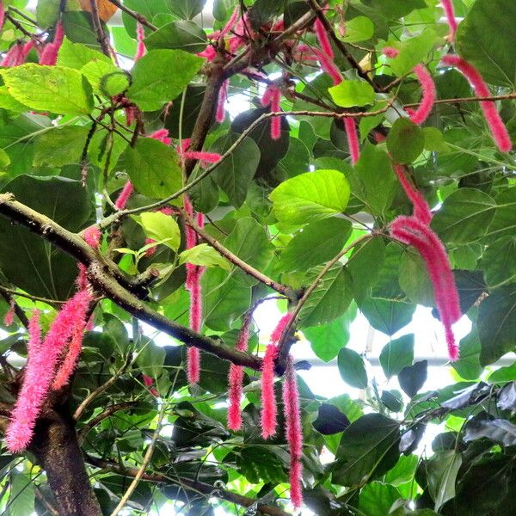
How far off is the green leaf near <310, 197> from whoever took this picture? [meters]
It's 1.672 meters away.
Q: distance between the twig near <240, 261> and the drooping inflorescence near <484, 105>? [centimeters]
My estimate is 52.6 centimeters.
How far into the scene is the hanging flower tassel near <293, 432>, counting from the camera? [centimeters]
About 154.3 centimeters from the camera.
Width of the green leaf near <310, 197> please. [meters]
I'd put it at 0.089 meters.
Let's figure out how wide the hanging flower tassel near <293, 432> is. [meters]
My estimate is 0.027 meters.
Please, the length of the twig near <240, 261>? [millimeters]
My estimate is 260 millimeters.
